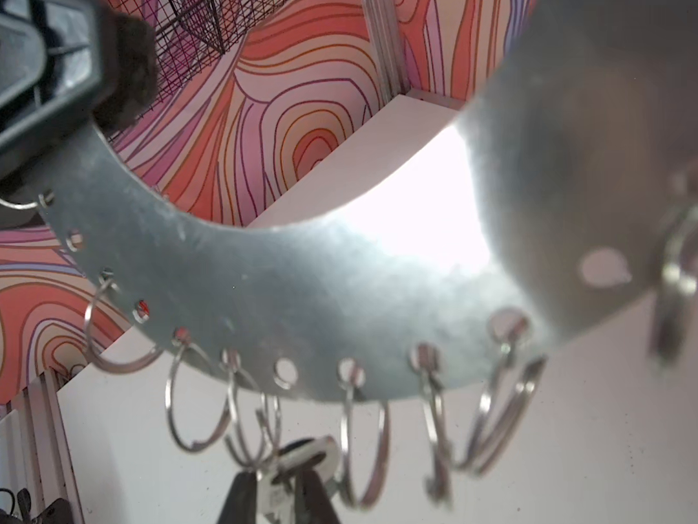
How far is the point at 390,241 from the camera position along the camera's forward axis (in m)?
0.062

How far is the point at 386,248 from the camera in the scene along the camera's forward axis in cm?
6.3

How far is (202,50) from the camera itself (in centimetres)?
54.1

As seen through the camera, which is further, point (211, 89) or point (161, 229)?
point (211, 89)

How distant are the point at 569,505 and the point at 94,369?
0.562 meters

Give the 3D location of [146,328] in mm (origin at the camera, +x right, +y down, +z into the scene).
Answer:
(-42, 13, 83)

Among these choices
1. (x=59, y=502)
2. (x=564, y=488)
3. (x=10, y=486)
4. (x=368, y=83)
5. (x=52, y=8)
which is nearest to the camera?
(x=52, y=8)

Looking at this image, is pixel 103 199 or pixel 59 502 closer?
pixel 103 199

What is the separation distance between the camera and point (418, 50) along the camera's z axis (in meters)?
0.737

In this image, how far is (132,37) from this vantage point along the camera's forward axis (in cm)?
7.8

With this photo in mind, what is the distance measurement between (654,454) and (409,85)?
24.21 inches

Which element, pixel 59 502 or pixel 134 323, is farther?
pixel 59 502

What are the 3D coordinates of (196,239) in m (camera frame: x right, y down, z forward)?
(-0.028, -0.004, 0.074)

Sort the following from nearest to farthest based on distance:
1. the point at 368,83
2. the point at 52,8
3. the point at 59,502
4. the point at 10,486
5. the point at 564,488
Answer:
1. the point at 52,8
2. the point at 564,488
3. the point at 59,502
4. the point at 10,486
5. the point at 368,83

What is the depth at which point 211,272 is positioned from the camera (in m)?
0.074

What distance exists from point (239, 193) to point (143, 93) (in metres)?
0.633

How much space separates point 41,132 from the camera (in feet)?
0.251

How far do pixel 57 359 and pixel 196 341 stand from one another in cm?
67.5

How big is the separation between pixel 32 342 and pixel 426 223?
0.696m

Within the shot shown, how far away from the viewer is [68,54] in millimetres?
73

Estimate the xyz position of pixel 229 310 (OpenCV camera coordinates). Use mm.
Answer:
(-22, 8, 74)

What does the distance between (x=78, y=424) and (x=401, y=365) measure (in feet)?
2.001

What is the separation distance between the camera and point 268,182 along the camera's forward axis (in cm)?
72.6
